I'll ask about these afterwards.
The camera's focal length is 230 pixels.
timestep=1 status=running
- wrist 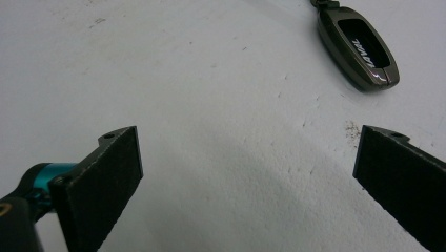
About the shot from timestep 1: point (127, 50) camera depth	18.0 centimetres
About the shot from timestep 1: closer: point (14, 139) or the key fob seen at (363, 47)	point (14, 139)
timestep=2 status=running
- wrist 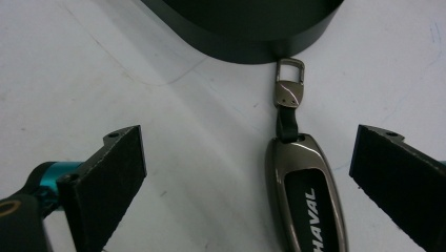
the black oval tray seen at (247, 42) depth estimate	15.1 centimetres
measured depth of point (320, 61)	17.9 centimetres
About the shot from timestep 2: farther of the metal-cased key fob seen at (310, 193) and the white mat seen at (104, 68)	the white mat
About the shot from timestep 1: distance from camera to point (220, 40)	19.1 centimetres
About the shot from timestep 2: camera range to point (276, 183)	13.3 centimetres
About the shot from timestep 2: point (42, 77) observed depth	17.2 centimetres
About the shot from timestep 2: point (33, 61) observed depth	17.6 centimetres
